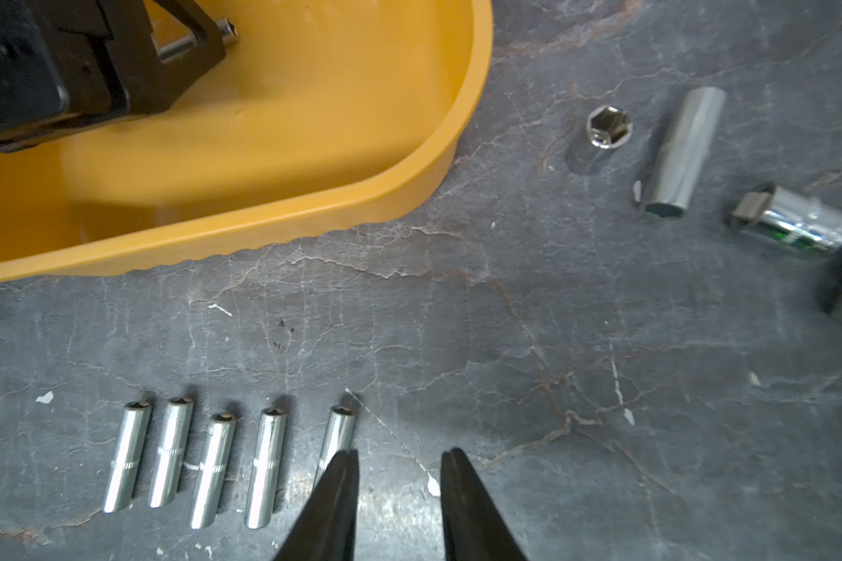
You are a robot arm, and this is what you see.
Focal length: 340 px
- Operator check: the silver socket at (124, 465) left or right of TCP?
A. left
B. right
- A.
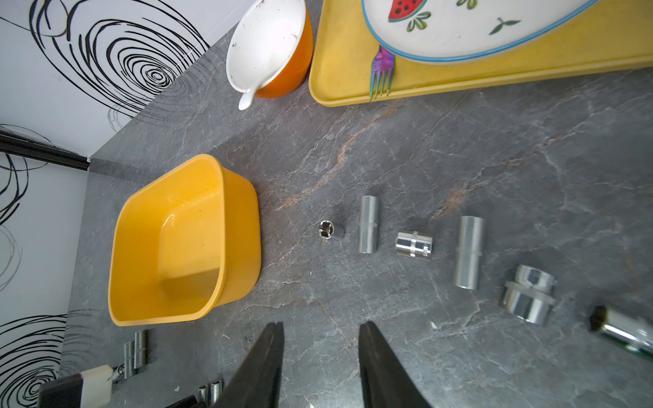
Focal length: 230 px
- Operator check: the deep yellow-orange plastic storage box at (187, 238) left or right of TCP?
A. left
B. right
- A.
